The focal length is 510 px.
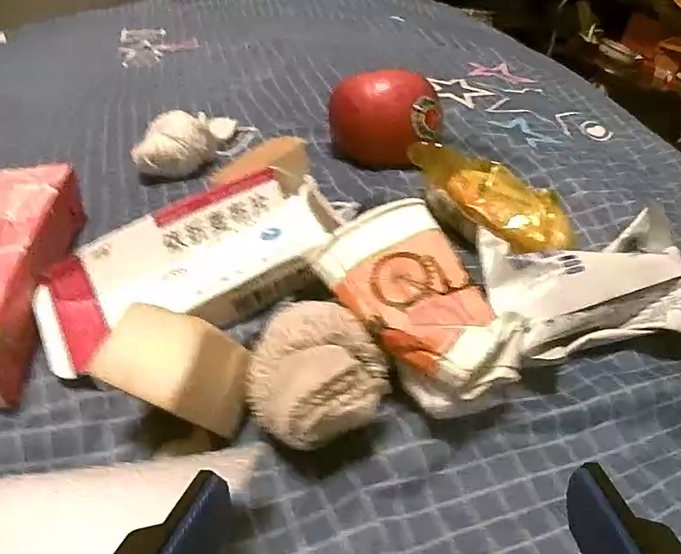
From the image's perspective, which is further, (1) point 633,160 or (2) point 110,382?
(1) point 633,160

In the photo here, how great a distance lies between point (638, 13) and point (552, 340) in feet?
4.92

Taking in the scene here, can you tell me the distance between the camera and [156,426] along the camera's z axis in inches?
7.04

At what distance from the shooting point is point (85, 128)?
368 millimetres

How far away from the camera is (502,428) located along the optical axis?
0.606 ft

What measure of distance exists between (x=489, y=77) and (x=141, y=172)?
363 millimetres

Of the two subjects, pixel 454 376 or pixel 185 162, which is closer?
pixel 454 376

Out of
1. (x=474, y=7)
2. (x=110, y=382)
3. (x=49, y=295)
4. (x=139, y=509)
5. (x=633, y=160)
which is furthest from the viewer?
(x=474, y=7)

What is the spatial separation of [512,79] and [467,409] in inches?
17.14

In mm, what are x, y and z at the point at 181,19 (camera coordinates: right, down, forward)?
(-221, -353, 613)

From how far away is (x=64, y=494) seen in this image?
0.13 meters

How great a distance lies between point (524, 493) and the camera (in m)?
0.16

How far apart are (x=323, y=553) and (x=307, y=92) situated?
37.0 cm

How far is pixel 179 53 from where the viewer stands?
504 mm

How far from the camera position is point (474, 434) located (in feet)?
0.60

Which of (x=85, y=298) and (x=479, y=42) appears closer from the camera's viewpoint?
(x=85, y=298)

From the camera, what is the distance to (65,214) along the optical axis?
0.24m

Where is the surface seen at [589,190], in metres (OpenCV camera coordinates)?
(0.171, -0.065, 0.326)

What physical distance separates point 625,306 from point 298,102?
0.30 metres

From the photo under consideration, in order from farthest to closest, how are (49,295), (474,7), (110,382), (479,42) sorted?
(474,7) > (479,42) > (49,295) > (110,382)

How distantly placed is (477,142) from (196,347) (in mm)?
281

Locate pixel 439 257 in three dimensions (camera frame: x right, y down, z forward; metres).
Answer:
(0.037, -0.008, 0.191)

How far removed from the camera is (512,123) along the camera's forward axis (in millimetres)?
406
